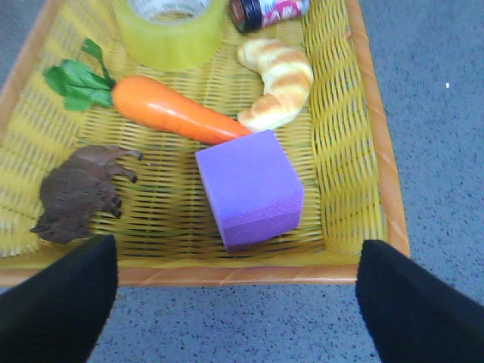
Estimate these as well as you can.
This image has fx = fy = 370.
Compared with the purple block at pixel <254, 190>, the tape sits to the left in the photo.
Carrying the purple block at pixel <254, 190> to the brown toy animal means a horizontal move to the left in the frame.
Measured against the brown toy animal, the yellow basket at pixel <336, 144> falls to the right in the image.
